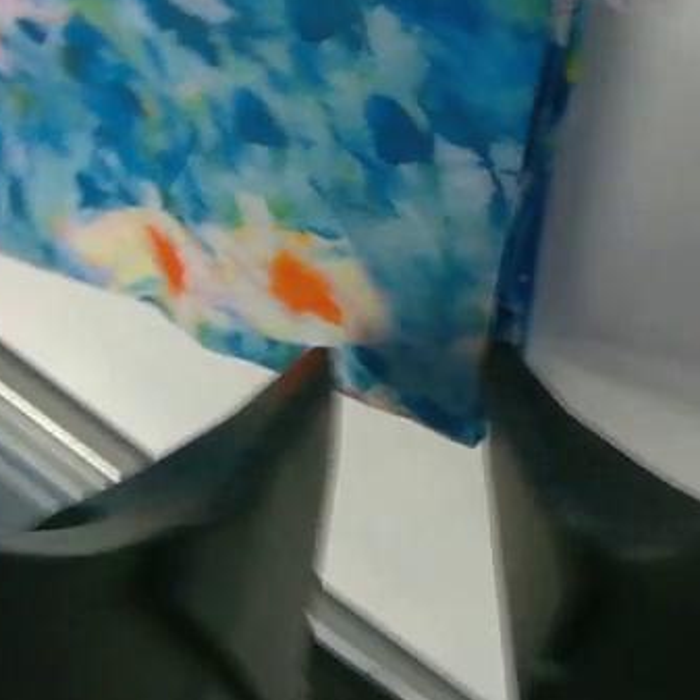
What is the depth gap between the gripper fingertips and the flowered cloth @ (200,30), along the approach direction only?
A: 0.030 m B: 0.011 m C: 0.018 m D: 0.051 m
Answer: A
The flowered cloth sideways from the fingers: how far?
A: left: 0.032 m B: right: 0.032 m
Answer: A
